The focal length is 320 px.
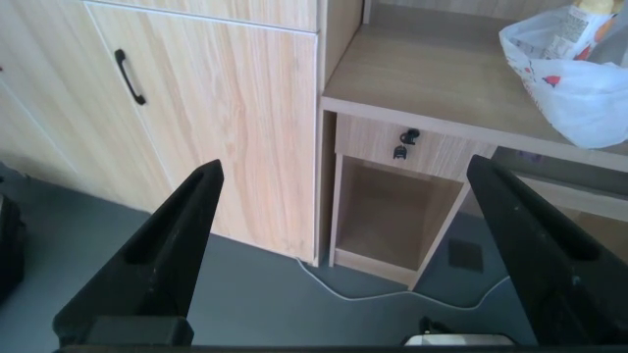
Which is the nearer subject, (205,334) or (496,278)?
(205,334)

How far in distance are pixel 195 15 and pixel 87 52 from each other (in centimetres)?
27.5

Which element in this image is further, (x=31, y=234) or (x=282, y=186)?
(x=31, y=234)

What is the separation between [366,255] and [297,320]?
10.45 inches

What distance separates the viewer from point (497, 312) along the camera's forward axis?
3.019 feet

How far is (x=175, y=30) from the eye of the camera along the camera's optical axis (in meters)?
0.525

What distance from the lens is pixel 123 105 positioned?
691 millimetres

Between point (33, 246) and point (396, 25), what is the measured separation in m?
1.233

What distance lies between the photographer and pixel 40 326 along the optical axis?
876 millimetres

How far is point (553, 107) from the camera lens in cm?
46.5

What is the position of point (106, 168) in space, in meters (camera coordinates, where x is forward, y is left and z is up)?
(0.904, 0.579, 0.043)

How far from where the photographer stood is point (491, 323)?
0.904m

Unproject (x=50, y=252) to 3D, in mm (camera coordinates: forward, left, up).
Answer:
(1003, 815, -215)

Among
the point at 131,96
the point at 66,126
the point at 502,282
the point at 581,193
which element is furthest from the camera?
the point at 502,282

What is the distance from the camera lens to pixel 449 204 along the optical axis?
693mm

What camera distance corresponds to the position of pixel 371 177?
108.8 centimetres

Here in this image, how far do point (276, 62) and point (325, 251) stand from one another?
2.054 ft
